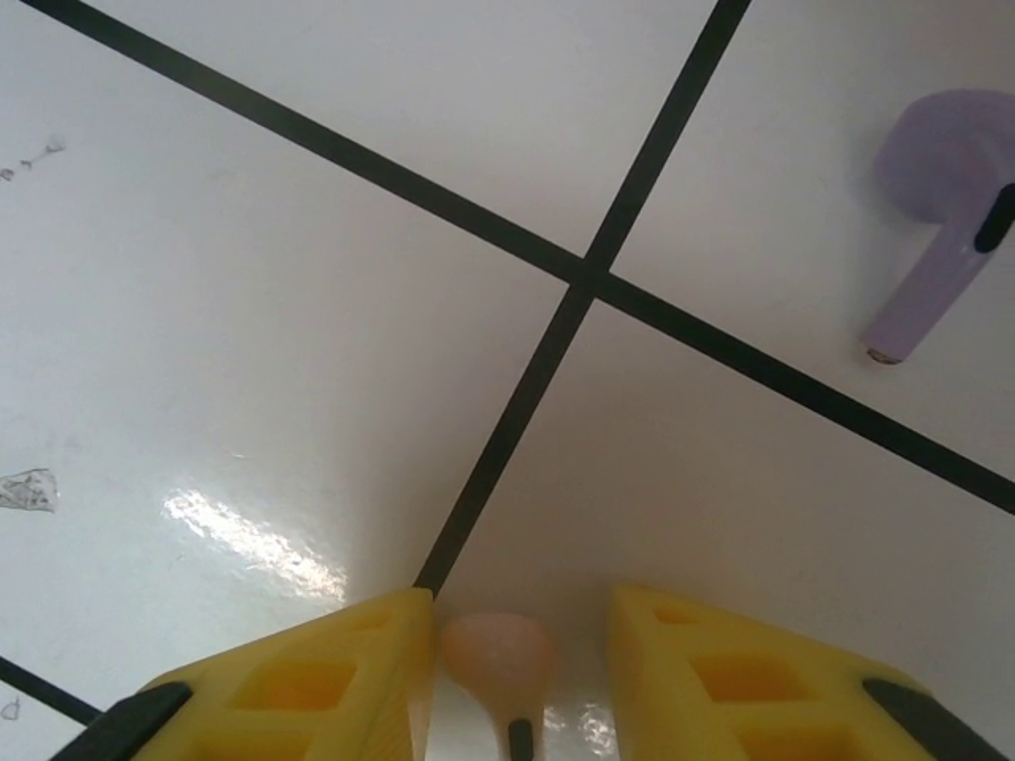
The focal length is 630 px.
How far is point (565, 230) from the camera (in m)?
0.09
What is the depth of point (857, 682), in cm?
6.2
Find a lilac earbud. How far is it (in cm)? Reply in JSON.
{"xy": [946, 159], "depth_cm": 7.6}
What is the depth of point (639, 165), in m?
0.09
